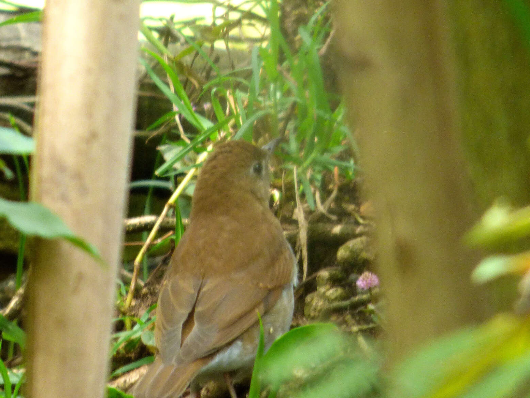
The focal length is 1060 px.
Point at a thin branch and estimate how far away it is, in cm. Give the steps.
Pixel: (154, 235)
Opposite edges: (126, 325), (194, 166)
Size in pixels = sqrt((194 - 126)^2 + (325 - 166)^2) = 173 px
Actual size ≈ 11.7 cm
Distance from the camera = focal length * actual size / size in pixels = 1060 * 11.7 / 173 = 71.7 cm
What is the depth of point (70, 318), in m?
0.372
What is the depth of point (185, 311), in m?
0.635
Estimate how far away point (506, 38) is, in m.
0.305
